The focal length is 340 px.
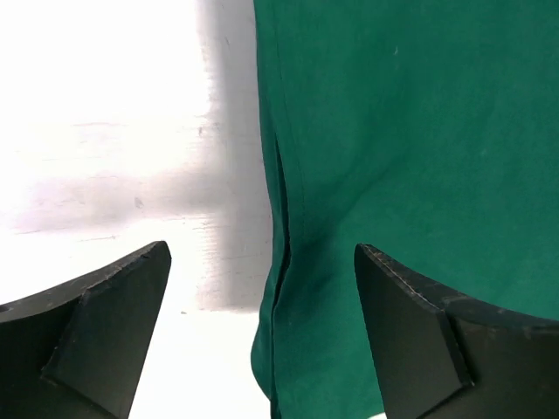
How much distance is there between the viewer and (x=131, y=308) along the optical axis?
0.113 metres

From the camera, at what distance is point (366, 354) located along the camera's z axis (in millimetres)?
176

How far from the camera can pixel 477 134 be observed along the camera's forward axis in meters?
0.198

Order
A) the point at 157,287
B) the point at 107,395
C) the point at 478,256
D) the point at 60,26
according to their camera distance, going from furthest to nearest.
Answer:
the point at 478,256
the point at 60,26
the point at 157,287
the point at 107,395

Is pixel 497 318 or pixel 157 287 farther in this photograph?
pixel 157 287

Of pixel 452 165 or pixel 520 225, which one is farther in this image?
pixel 520 225

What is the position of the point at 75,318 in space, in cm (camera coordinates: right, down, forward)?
(-4.7, 2.5, 8.2)

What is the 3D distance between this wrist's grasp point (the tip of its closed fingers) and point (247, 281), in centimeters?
9.5

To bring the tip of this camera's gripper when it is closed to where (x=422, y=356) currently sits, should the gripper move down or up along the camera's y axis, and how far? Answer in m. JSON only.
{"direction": "down", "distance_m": 0.018}

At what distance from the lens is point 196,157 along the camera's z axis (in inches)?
8.07

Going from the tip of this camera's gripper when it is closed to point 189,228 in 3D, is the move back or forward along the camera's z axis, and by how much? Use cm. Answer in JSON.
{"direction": "forward", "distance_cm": 6.6}

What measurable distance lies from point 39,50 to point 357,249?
181mm

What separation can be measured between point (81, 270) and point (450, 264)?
0.738ft

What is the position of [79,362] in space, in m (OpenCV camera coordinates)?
(-0.048, 0.037, 0.084)

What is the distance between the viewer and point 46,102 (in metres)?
0.175

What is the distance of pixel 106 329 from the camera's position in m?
0.097

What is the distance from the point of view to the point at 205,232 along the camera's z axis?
220mm

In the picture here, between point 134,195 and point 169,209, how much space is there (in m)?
0.022

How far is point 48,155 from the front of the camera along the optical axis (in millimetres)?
181

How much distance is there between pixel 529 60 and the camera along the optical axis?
195 millimetres

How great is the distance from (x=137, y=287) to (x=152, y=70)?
0.410ft

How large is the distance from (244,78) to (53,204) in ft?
0.424

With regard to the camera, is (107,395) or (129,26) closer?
(107,395)

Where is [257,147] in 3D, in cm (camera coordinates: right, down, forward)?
(-1.0, -4.0, 21.4)

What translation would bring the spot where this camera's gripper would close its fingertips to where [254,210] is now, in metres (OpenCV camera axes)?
(-0.007, -0.018, 0.076)

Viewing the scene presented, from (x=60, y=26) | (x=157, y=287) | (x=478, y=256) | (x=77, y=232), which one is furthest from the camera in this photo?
(x=478, y=256)
